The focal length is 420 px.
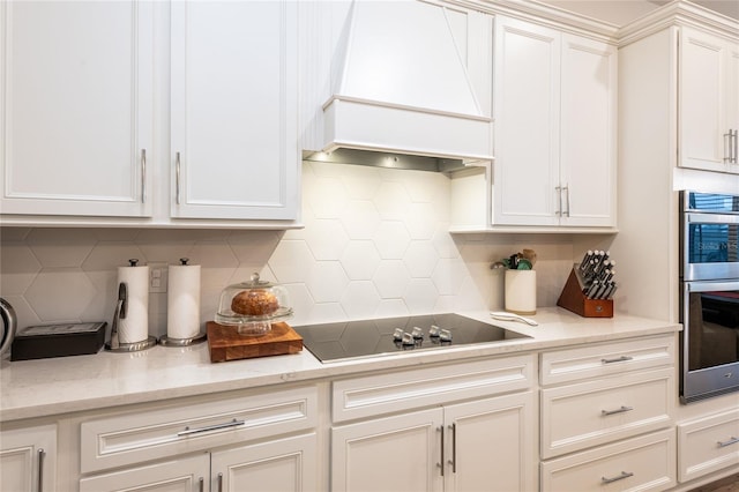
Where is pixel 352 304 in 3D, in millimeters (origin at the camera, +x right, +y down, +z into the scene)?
(-83, 289, 2061)

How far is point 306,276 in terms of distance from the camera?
1.97 metres

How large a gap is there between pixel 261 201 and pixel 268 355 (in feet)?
1.85

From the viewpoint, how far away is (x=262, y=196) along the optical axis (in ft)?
5.13

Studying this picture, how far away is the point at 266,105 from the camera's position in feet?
5.13

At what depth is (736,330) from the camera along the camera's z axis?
2.19 meters

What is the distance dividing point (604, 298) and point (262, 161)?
6.05ft

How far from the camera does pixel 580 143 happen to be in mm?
2207

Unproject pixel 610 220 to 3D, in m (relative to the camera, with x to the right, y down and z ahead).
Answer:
(1.33, -0.14, 2.30)

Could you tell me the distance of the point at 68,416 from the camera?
1115 mm

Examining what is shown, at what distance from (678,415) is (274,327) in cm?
203

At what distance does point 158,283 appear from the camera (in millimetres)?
1729

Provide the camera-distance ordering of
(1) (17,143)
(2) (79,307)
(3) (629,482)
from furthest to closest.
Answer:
(3) (629,482)
(2) (79,307)
(1) (17,143)

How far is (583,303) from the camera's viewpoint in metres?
2.22

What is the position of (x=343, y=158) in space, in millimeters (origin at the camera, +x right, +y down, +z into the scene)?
(-122, -409, 1950)

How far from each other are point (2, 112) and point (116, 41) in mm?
400

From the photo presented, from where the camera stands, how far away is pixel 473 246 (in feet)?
7.72

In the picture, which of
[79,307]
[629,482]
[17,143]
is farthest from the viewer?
[629,482]

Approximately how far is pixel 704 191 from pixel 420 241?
4.87 ft

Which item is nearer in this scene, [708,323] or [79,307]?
[79,307]

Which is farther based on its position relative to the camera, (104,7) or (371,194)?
(371,194)

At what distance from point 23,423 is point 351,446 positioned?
0.93 meters

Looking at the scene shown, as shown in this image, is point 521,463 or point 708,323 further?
point 708,323
